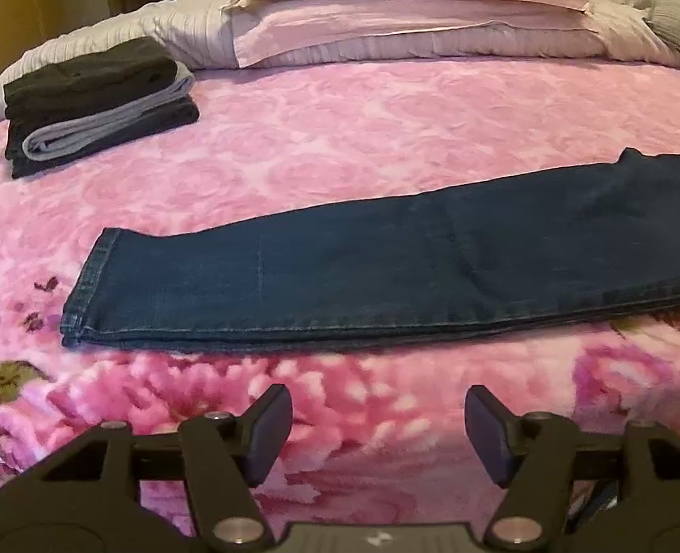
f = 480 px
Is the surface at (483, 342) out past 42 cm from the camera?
nope
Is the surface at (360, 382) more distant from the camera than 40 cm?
nope
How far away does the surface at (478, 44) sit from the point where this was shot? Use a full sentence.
In camera coordinates, the surface at (478, 44) has a depth of 86.3 cm.
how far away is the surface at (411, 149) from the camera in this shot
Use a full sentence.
The distance between the lens and the surface at (411, 149) is 56.8 cm.
